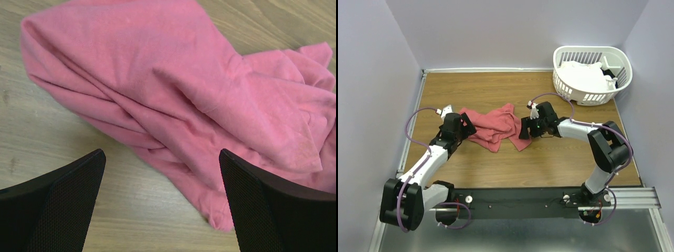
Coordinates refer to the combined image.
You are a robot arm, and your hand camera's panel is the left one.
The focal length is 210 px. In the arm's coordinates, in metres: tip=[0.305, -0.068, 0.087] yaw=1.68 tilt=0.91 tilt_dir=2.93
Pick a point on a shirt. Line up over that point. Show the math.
Shirt: pixel (178, 95)
Where the gripper would land: (144, 147)
Offset right in the image ≈ 0.022 m
Offset up in the image ≈ 0.046 m
Image right, in the arm's axes = (cos(yaw), sin(yaw)) = (cos(1.68), sin(1.68)) = (-0.109, 0.994)
Image up, in the arm's axes = (-sin(yaw), cos(yaw)) = (-0.994, -0.109)
Move = offset right * image right + offset up * image up = 0.022 * (-0.109, 0.994) + 0.046 * (-0.994, -0.109) = (-0.048, 0.017) m
Target = tip + move = (0.305, -0.068) + (-0.048, 0.017) = (0.257, -0.051) m
Length of the move = sqrt((-0.048)^2 + 0.017^2) = 0.051 m
Lined up to begin with (within 0.02 m)? 0.051 >= 0.02, so no
